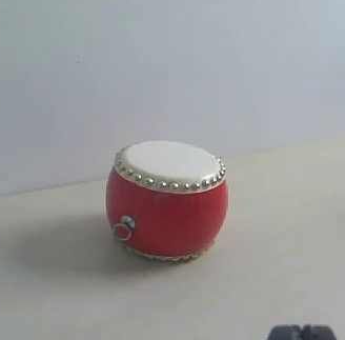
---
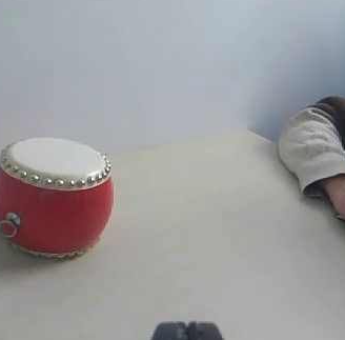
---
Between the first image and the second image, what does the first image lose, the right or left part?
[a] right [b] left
a
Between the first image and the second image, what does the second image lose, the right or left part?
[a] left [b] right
a
